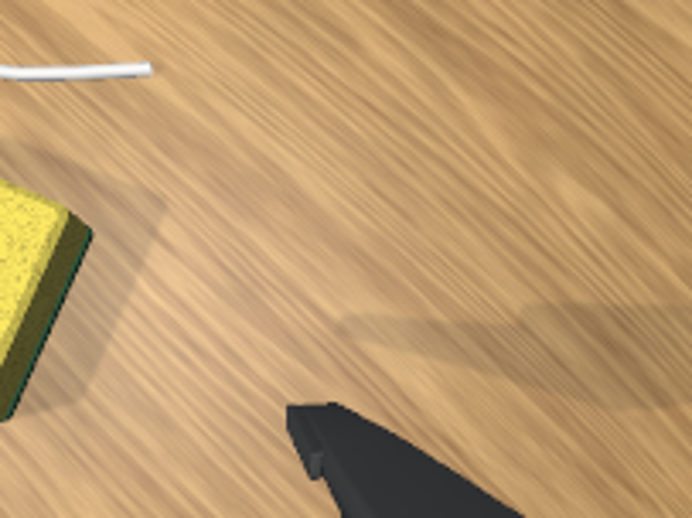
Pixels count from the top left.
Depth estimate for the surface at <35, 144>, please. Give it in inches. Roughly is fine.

8 inches

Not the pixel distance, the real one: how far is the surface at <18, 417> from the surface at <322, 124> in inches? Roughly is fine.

5 inches

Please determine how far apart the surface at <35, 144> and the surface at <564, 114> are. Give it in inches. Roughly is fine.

6 inches

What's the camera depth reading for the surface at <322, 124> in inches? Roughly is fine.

8 inches

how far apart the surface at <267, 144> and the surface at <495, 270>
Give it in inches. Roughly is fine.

3 inches

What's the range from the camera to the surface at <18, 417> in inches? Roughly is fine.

7 inches

